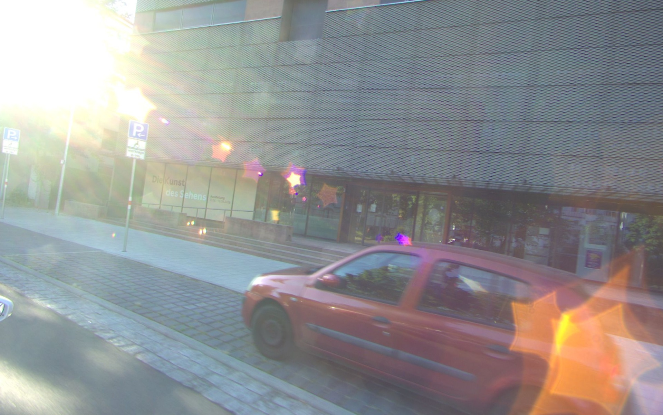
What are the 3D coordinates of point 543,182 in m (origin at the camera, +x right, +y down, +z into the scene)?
(6.79, -1.06, 11.00)

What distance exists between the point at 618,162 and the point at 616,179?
0.50 meters

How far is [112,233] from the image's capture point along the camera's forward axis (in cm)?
1210

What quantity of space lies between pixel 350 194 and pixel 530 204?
1317 centimetres

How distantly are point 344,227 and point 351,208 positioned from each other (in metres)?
0.82

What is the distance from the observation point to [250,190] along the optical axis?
16244mm

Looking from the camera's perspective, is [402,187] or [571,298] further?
[402,187]

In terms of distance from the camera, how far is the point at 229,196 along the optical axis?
657 inches

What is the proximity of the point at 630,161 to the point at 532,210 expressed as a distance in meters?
11.2

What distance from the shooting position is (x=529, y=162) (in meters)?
11.2

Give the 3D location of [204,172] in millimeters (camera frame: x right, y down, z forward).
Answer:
(-6599, -2178, 17443)

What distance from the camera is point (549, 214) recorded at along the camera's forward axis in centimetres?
2046

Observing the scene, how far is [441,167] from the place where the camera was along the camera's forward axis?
481 inches

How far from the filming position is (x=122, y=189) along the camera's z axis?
62.2 ft

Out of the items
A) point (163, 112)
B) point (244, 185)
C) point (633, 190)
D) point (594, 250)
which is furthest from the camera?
point (163, 112)

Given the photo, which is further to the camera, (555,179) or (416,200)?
(416,200)

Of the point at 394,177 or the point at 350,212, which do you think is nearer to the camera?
the point at 394,177

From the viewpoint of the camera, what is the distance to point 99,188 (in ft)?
72.3

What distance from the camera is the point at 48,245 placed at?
27.1 ft

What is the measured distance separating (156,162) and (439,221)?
47.0 feet

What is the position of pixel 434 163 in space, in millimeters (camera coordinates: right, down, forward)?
(3686, -1859, 12335)

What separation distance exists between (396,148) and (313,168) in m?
3.25

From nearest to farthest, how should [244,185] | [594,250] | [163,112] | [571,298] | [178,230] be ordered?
1. [571,298]
2. [594,250]
3. [178,230]
4. [244,185]
5. [163,112]
